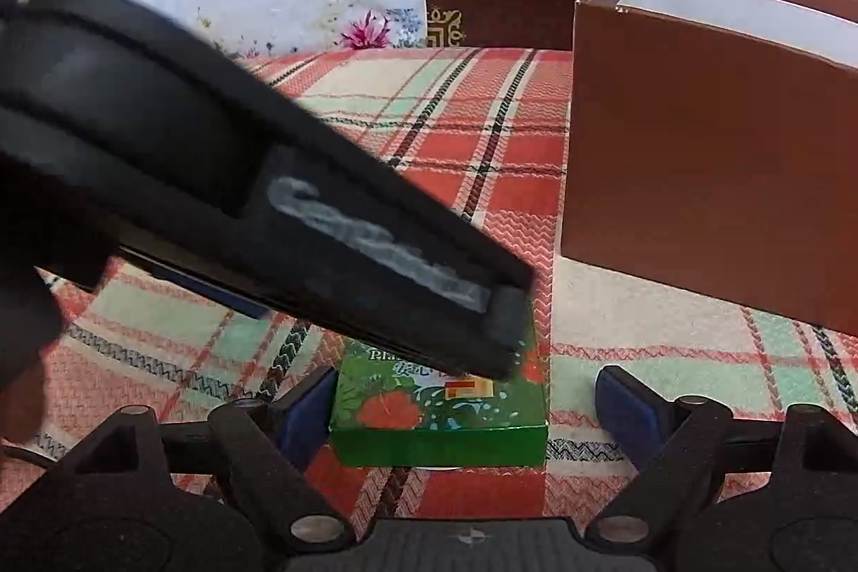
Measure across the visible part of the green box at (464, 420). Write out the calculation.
Actual span ≈ 5.1 cm
Endpoints: (333, 402), (547, 432)
Apparent span = √((547 - 333)² + (432 - 402)²) = 216 px
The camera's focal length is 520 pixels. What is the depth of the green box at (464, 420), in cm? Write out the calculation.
Distance from the camera = focal length × actual span / apparent span = 520 × 5.1 / 216 = 12.3 cm
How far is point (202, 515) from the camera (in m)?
0.054
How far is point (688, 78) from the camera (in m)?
0.141
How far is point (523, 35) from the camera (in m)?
0.451
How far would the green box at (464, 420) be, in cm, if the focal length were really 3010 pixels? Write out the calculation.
Distance from the camera = focal length × actual span / apparent span = 3010 × 5.1 / 216 = 71.1 cm
